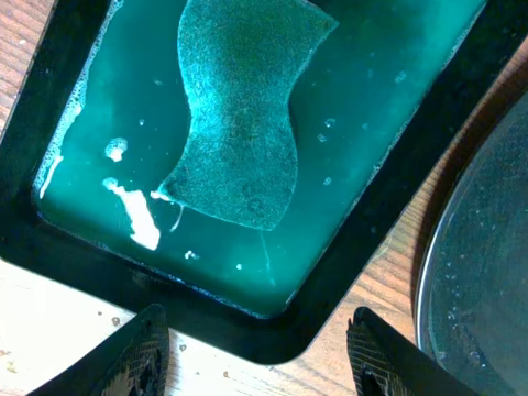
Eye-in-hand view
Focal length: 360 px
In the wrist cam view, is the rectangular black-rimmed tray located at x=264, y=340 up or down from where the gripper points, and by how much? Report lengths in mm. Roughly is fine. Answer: Down: 107 mm.
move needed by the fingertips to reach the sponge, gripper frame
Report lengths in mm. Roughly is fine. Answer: Left: 4 mm, then up: 65 mm, then forward: 136 mm.
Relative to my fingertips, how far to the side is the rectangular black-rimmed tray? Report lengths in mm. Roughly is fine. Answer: Right: 5 mm.
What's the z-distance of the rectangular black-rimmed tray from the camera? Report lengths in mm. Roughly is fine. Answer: Approximately 225 mm.
